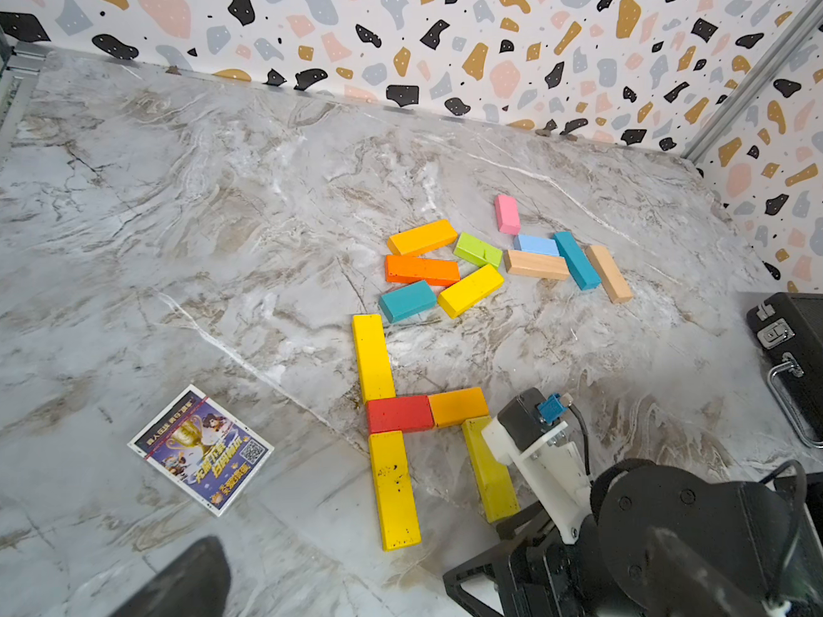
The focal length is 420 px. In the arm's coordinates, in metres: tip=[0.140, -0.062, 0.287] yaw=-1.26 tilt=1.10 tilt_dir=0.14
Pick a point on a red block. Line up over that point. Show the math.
Red block: pixel (406, 412)
Where the gripper would land: (317, 609)
Offset right in the image: about 0.058 m
Offset up in the image: about 0.145 m
Image right, in the arm's axes = (cos(yaw), sin(yaw)) = (cos(-1.26), sin(-1.26)) = (0.306, -0.952)
Image up, in the arm's axes = (-sin(yaw), cos(yaw)) = (0.952, 0.306)
Move = offset right * image right + offset up * image up = 0.058 * (0.306, -0.952) + 0.145 * (0.952, 0.306) = (0.156, -0.011) m
New position = tip + move = (0.140, -0.062) + (0.156, -0.011) = (0.296, -0.073) m
Distance to move = sqrt(0.156^2 + (-0.011)^2) = 0.156 m
Lined up to begin with (within 0.02 m)? 0.156 >= 0.02, so no
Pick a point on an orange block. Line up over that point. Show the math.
Orange block: pixel (410, 269)
Where the gripper would land: (317, 609)
Offset right in the image: about 0.057 m
Offset up in the image: about 0.309 m
Image right, in the arm's axes = (cos(yaw), sin(yaw)) = (cos(-1.26), sin(-1.26)) = (0.306, -0.952)
Image up, in the arm's axes = (-sin(yaw), cos(yaw)) = (0.952, 0.306)
Move = offset right * image right + offset up * image up = 0.057 * (0.306, -0.952) + 0.309 * (0.952, 0.306) = (0.312, 0.040) m
New position = tip + move = (0.140, -0.062) + (0.312, 0.040) = (0.452, -0.022) m
Distance to move = sqrt(0.312^2 + 0.040^2) = 0.315 m
Lined up to begin with (within 0.02 m)? 0.315 >= 0.02, so no
